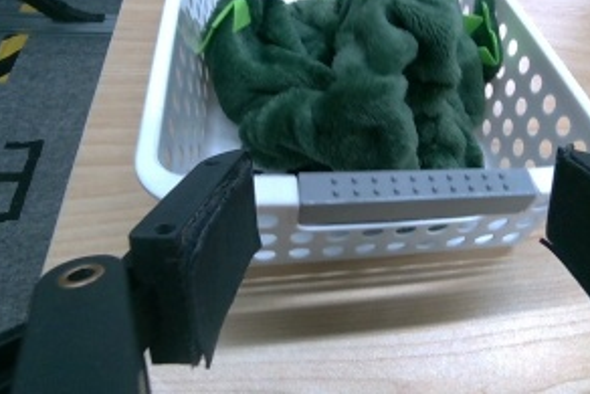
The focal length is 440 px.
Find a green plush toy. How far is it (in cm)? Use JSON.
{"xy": [352, 71], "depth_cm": 15.5}
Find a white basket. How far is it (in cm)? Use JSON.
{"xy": [544, 116], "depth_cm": 20.6}
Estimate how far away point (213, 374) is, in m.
0.16
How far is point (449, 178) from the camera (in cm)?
14.5
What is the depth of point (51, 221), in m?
0.82
